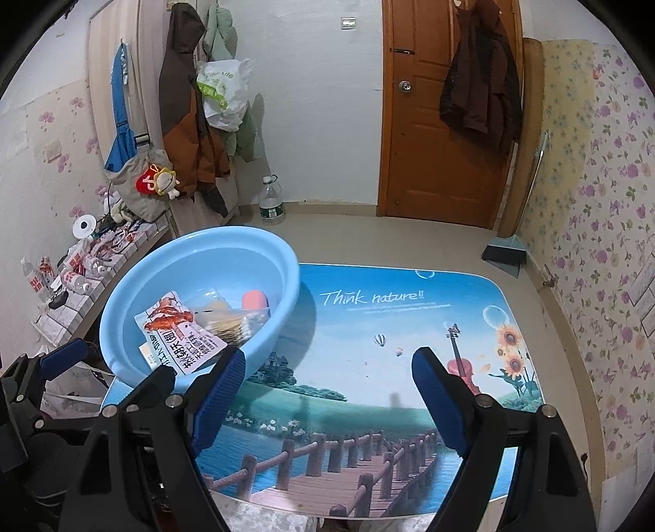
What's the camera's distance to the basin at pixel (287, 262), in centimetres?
about 27.2cm
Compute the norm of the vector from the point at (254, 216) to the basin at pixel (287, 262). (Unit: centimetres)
about 156.6cm
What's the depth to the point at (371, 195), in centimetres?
about 157.9cm
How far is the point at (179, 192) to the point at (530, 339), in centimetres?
about 170.0cm
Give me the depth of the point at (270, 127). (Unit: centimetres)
about 131.9cm
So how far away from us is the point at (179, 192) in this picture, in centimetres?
about 88.9cm
